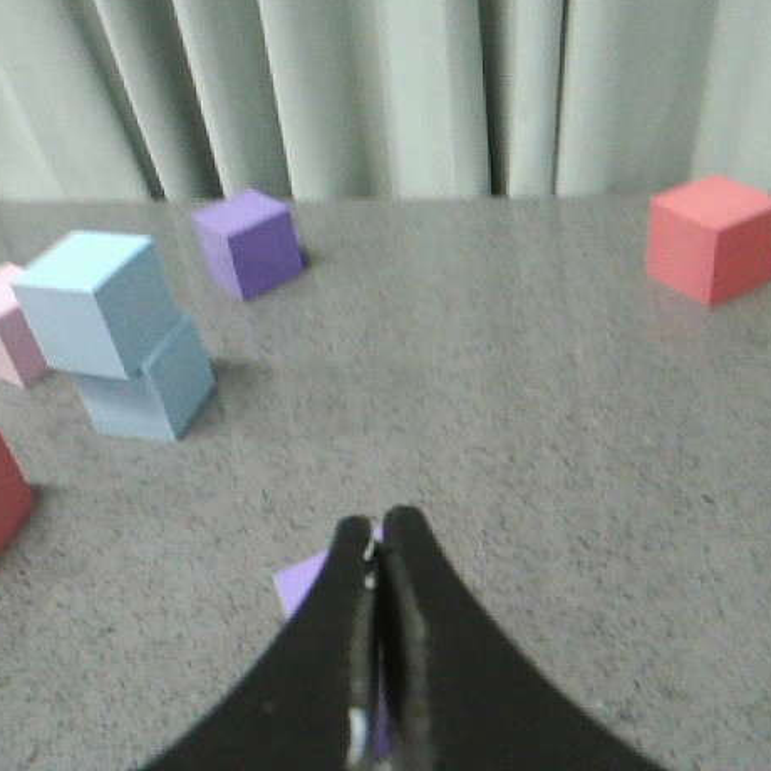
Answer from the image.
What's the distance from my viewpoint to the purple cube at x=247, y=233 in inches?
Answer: 25.1
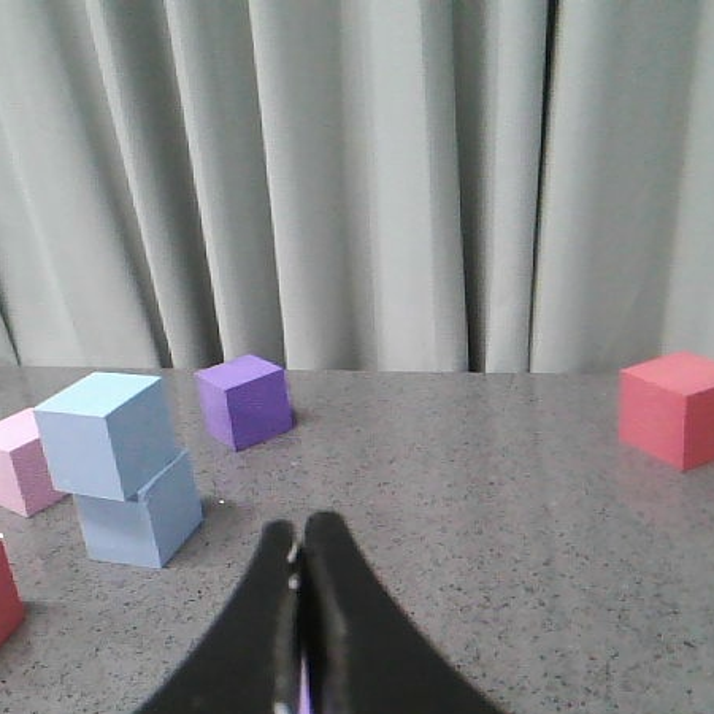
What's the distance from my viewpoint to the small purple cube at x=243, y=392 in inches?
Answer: 26.2
